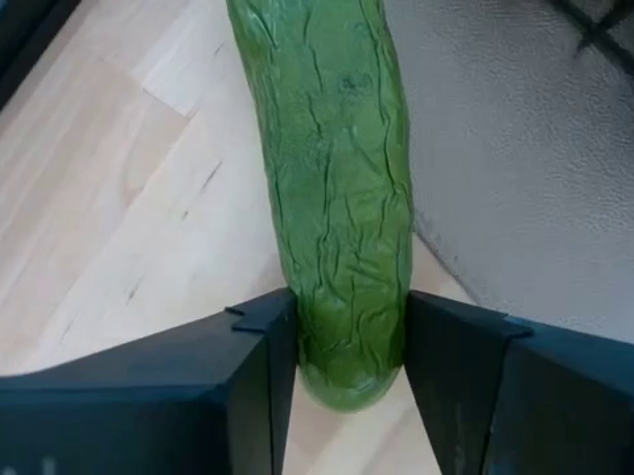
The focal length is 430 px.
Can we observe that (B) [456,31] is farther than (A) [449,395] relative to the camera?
Yes

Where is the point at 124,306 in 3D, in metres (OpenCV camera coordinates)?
(-0.061, 0.022, 0.135)

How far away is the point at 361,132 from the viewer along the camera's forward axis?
3.96 inches

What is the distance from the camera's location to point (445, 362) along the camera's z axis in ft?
0.273

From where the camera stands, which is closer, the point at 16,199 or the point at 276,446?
the point at 276,446

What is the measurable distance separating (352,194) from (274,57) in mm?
37

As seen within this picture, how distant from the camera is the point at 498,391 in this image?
6.6cm

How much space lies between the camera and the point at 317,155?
0.102m

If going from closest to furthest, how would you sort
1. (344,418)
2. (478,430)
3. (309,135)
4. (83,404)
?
(83,404) → (478,430) → (309,135) → (344,418)

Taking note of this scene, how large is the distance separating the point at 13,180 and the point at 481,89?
0.154 m

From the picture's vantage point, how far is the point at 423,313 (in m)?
0.094

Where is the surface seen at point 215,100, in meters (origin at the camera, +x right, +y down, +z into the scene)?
(-0.033, -0.044, 0.140)

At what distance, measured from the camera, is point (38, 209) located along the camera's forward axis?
0.449 ft

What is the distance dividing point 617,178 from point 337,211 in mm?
98

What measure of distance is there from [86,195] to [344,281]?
9.2 centimetres

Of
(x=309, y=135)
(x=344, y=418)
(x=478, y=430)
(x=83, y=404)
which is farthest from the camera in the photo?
(x=344, y=418)

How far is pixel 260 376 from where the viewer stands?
0.204 ft

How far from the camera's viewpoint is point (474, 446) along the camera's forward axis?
0.074m

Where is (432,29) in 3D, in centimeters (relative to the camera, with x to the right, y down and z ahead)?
(3.7, -6.7, 13.8)

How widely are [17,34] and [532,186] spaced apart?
165 mm

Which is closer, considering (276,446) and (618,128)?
(276,446)

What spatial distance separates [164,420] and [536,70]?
14.8cm

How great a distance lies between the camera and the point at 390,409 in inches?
5.21
